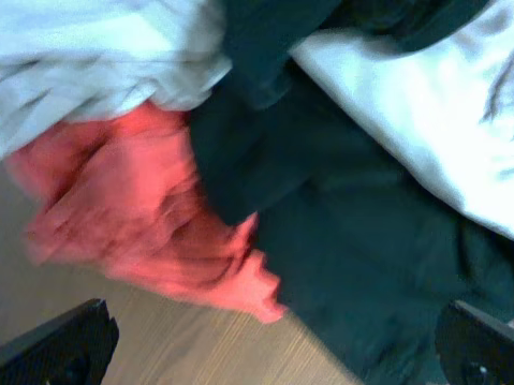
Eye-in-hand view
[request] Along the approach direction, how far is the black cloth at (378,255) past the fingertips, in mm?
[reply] 116 millimeters
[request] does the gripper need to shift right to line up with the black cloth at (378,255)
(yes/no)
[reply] Yes
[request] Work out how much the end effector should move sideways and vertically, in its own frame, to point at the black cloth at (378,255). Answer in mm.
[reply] Right 67 millimeters, down 60 millimeters
